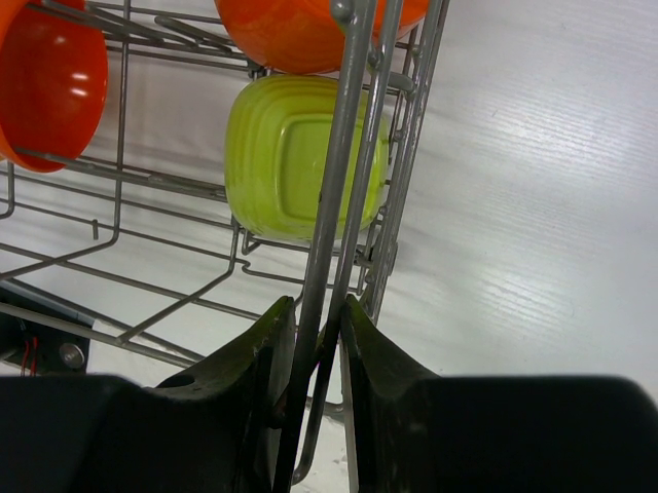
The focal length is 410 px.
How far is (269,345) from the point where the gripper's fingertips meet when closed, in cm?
5.1

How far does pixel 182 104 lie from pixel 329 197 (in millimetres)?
264

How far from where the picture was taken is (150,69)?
0.32 meters

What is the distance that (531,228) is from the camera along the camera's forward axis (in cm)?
29.3

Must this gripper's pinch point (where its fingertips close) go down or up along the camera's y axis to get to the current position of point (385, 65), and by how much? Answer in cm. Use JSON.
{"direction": "up", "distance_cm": 7.3}

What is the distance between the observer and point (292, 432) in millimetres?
110

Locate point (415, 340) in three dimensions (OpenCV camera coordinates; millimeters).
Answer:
(71, 76, 339)

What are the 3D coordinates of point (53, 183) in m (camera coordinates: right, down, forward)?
(-0.257, -0.061, 0.372)

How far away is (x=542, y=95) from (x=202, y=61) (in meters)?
0.24

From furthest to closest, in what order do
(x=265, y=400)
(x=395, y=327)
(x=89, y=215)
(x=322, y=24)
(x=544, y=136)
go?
(x=89, y=215)
(x=395, y=327)
(x=544, y=136)
(x=322, y=24)
(x=265, y=400)

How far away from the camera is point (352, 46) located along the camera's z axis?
96 millimetres

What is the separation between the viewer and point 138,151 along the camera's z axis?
340mm

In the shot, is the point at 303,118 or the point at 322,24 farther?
the point at 303,118

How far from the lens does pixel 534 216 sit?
29.1cm

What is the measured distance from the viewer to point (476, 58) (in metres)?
0.27

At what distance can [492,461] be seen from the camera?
0.03 metres

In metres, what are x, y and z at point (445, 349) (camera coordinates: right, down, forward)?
(0.095, 0.083, 0.335)

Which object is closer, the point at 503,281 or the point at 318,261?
the point at 318,261

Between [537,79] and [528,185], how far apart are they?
0.231ft

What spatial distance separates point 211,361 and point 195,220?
0.921ft

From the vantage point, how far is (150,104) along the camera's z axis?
324 millimetres

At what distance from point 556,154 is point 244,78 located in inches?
9.08

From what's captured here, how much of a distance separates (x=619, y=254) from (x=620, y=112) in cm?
9.7

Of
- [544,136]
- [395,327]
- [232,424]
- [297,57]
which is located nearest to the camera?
[232,424]

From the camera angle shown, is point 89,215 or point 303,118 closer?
point 303,118

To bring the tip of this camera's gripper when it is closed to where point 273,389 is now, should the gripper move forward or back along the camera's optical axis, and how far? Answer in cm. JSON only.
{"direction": "back", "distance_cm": 4.0}

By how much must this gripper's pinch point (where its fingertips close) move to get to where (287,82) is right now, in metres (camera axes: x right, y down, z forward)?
(-0.017, -0.105, 0.060)
